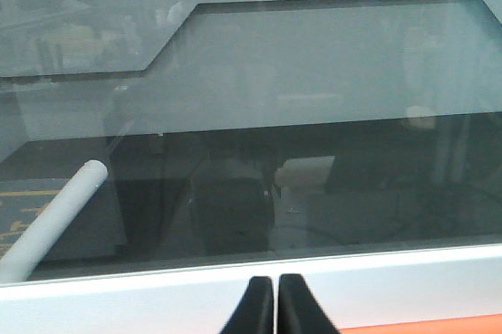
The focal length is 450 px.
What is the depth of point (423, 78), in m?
0.919
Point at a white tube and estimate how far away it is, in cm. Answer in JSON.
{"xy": [60, 218], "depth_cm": 53.5}
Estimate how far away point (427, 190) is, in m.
0.630
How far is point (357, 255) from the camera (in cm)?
20.8
